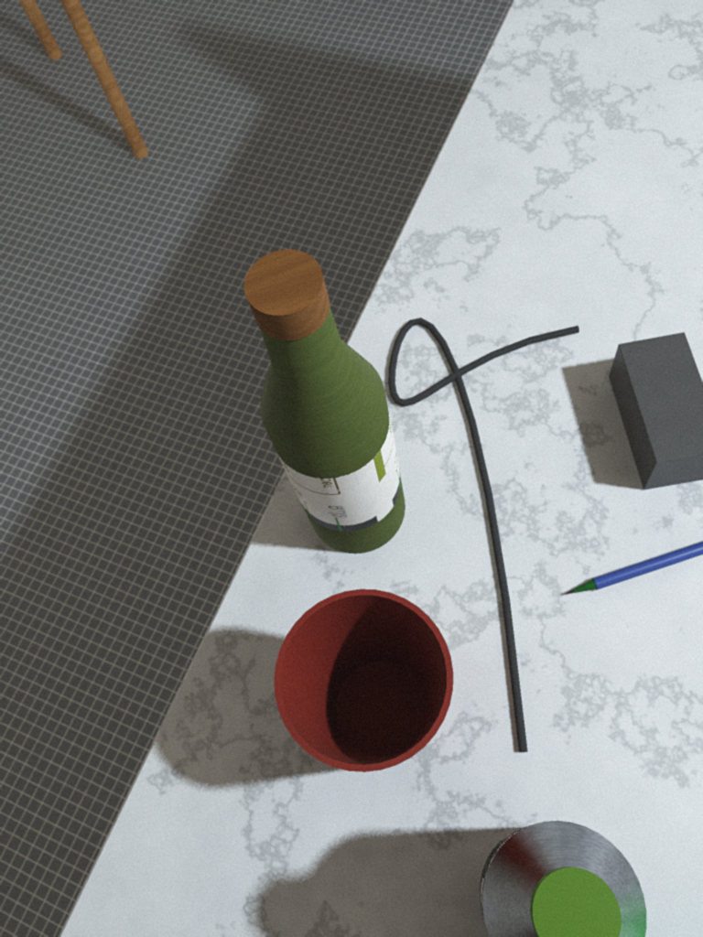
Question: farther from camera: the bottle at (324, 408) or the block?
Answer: block

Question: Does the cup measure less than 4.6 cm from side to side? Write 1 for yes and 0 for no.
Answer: 0

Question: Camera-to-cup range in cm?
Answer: 47.7

